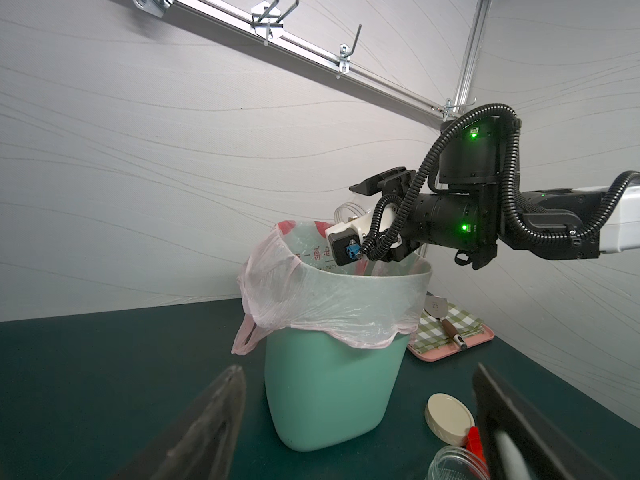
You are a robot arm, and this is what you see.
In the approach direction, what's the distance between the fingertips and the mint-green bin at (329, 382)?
About 15.5 centimeters.
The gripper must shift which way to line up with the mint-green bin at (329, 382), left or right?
Left.
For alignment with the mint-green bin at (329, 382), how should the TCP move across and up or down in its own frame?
3.6 centimeters to the left, then 21.8 centimeters down.
